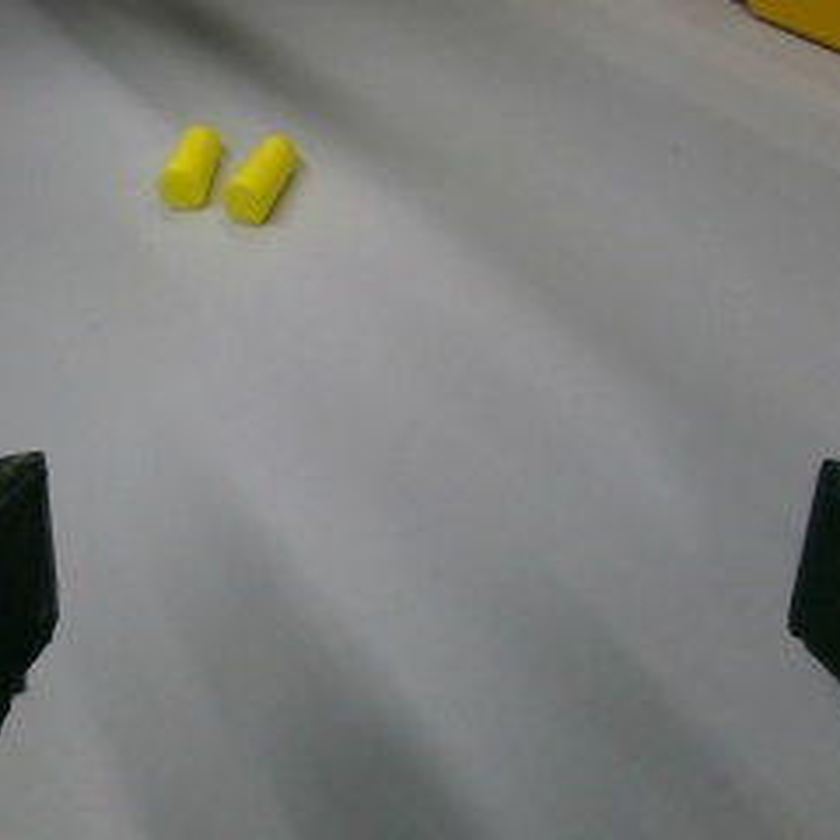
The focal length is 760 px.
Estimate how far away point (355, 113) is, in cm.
21.2
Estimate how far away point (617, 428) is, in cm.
14.5
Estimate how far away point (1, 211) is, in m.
0.210
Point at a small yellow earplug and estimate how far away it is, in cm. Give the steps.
Pixel: (250, 190)
Opposite edges: (231, 217), (292, 145)
Span in pixels = sqrt((292 - 231)^2 + (217 - 145)^2) = 94 px
Real span: about 2.5 cm
Depth = focal length * real span / span in pixels = 760 * 2.5 / 94 = 20.2 cm
